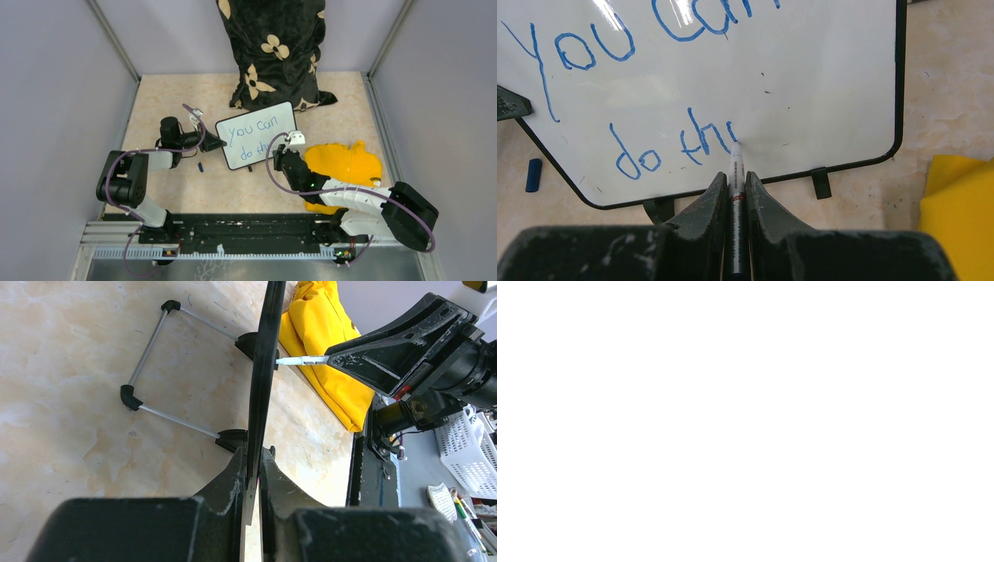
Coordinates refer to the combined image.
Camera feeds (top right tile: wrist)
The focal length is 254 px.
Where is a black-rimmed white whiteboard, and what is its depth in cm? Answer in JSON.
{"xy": [825, 82], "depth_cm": 17.5}
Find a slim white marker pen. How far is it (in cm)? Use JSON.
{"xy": [736, 167], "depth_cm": 15.6}
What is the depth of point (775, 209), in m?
0.091
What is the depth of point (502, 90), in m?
0.195
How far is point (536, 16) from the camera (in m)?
0.168
